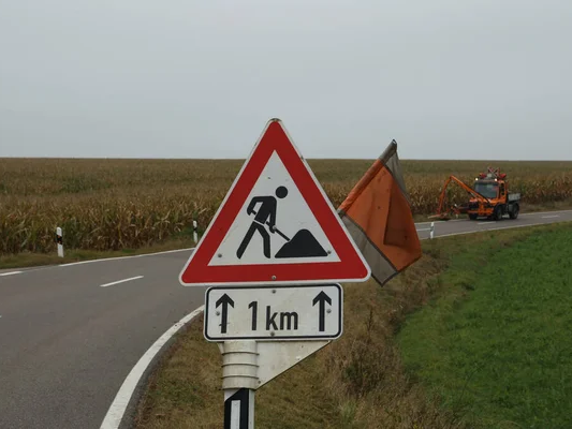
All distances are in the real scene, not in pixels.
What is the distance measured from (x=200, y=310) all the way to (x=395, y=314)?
4266 mm

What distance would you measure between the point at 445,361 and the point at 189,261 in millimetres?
8754

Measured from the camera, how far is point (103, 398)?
21.1 ft

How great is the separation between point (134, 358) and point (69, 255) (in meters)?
11.8

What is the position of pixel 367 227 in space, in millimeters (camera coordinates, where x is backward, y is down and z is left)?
(-7458, 143, -870)

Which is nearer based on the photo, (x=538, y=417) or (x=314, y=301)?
(x=314, y=301)

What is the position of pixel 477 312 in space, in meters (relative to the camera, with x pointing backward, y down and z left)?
(-14.22, 2.00, -3.89)

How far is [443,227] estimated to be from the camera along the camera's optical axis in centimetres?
3012

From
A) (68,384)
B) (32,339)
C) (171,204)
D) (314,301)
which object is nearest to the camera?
(314,301)

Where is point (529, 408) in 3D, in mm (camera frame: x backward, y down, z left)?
(-9303, 2586, -3252)

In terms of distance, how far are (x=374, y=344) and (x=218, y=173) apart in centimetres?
4759

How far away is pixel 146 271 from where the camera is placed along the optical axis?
1609 centimetres

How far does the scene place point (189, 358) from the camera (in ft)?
25.9

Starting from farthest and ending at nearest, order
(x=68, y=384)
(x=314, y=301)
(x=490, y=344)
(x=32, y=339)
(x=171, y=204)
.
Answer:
(x=171, y=204) → (x=490, y=344) → (x=32, y=339) → (x=68, y=384) → (x=314, y=301)

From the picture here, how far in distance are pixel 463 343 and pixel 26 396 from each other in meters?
7.98

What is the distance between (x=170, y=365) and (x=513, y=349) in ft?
22.0

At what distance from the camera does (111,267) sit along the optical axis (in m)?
16.7

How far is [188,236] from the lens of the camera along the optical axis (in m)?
24.2

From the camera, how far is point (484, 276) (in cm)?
1909

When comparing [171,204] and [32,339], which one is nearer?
[32,339]

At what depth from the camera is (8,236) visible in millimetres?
18931

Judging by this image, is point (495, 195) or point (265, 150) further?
point (495, 195)

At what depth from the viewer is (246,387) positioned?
303 cm
